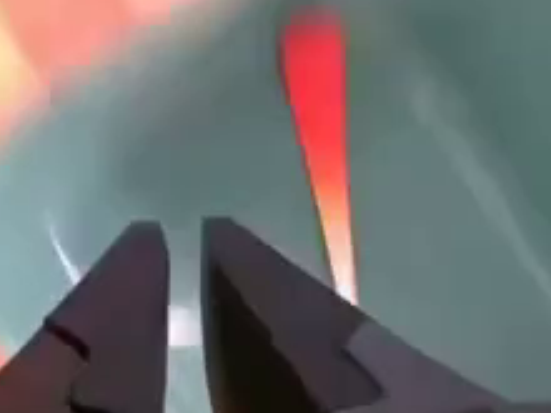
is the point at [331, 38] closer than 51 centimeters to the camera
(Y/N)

Y

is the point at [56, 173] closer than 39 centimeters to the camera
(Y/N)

Y

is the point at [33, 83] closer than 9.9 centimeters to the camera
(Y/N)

N

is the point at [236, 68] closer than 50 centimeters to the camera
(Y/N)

Y

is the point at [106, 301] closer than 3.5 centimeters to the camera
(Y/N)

N

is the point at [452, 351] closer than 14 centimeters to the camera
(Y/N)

N

